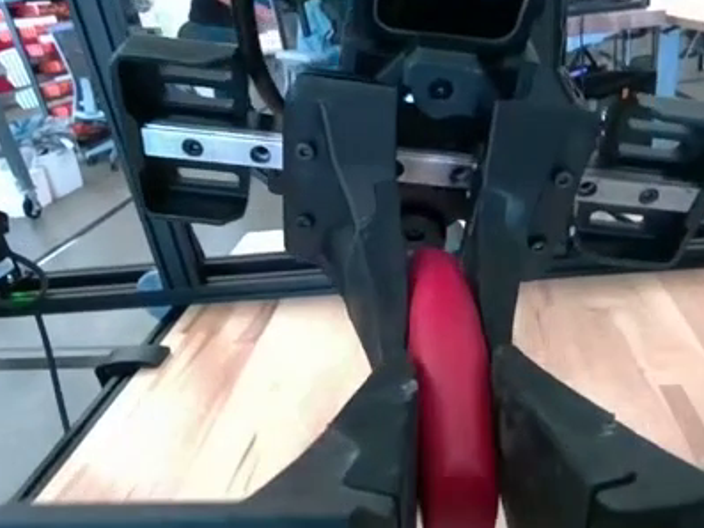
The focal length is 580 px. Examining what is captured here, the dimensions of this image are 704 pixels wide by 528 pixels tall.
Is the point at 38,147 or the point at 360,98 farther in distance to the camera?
the point at 38,147

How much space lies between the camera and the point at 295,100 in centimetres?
15.1

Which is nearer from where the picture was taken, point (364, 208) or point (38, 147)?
point (364, 208)

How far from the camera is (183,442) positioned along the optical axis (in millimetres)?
403

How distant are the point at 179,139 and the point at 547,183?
107 millimetres

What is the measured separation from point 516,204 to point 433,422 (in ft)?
0.254

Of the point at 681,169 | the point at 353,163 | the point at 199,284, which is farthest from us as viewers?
the point at 199,284

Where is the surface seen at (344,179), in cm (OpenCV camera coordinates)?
(-0.1, -2.0, 14.2)

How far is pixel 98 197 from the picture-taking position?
358.7cm

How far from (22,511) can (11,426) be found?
1949 mm

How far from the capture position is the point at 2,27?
3.804m

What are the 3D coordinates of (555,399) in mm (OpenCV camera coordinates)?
(29, 19, 79)

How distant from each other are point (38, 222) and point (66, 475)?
3.333 meters

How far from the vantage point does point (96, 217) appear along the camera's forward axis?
3.219m

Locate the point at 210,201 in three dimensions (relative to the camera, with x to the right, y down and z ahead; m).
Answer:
(-0.046, -0.020, 0.193)

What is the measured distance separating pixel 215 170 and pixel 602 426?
0.480 feet

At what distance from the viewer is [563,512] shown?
6.4 centimetres

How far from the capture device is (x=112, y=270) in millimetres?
648

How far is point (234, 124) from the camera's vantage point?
0.585ft

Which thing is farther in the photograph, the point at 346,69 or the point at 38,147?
the point at 38,147

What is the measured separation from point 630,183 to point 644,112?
0.021m

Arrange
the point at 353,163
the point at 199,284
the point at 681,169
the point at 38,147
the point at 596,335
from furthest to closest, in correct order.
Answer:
the point at 38,147, the point at 199,284, the point at 596,335, the point at 681,169, the point at 353,163

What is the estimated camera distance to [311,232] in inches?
6.76
